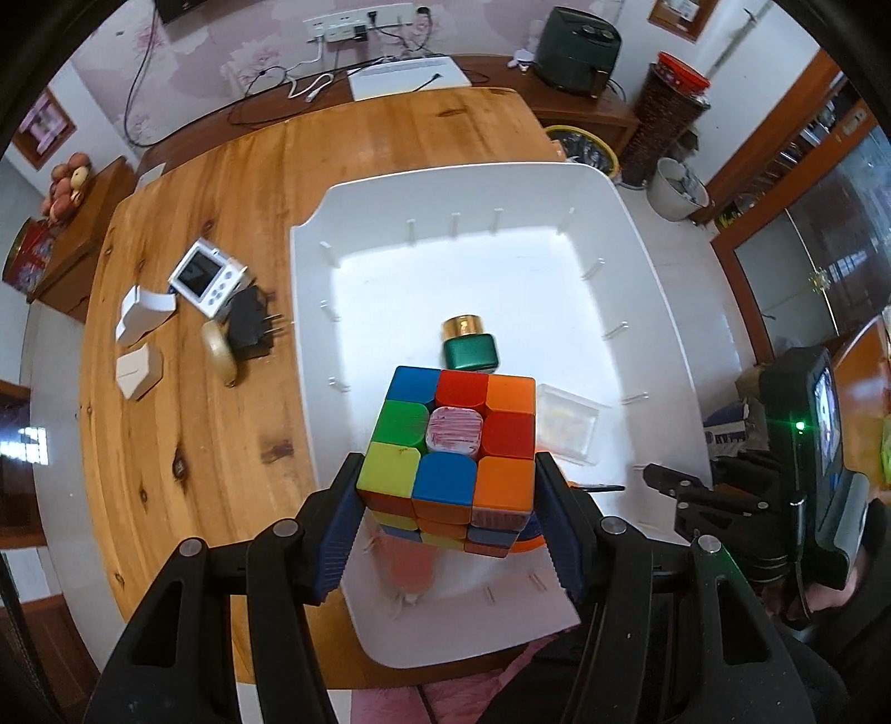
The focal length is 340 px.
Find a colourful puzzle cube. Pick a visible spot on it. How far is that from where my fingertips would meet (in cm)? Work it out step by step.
Where the fingertips would meet: at (446, 461), depth ~ 13.1 cm
Colourful puzzle cube: at (446, 476), depth ~ 10.0 cm
Ahead = object depth - fingertip depth = 10.0 - 13.1 = -3.1 cm
Right of the fingertips ~ 0.0 cm
Down from the fingertips ~ -0.3 cm
Distance = sqrt(ahead**2 + right**2 + down**2) = sqrt((-3.1)**2 + 0.0**2 + (-0.3)**2) = 3.1 cm
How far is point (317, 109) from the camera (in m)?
0.702
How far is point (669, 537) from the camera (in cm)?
20.7
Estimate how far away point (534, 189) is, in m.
0.245
